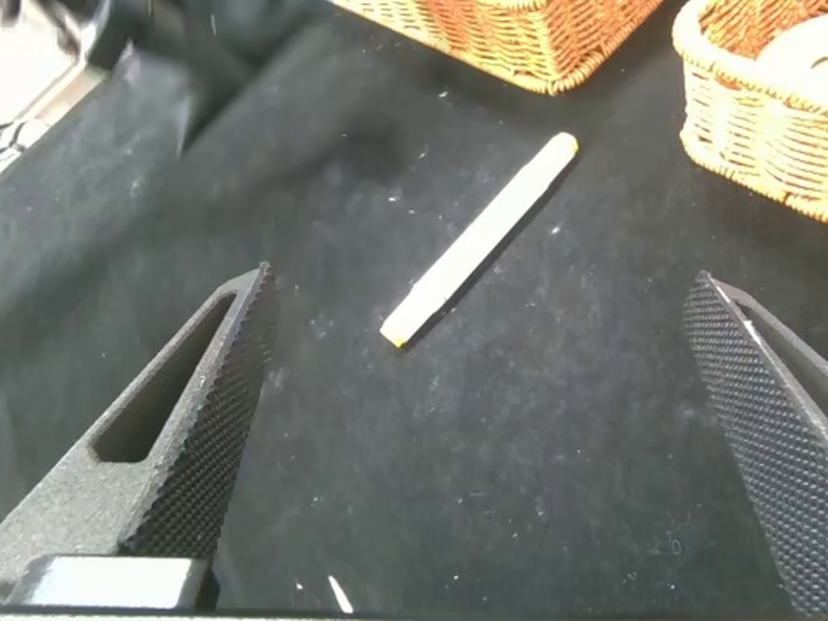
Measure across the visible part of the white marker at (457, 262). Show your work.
Actual size ≈ 15.5 cm
Endpoints: (388, 340), (572, 136)
Apparent size = √((572 - 388)² + (340 - 136)²) = 275 px
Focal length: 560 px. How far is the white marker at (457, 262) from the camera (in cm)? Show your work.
Distance = focal length · actual size / apparent size = 560 · 15.5 / 275 = 31.6 cm
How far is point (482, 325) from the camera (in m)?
0.293
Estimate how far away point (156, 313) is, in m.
0.411
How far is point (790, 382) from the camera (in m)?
0.084
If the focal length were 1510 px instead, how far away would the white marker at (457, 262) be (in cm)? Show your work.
Distance = focal length · actual size / apparent size = 1510 · 15.5 / 275 = 85.1 cm
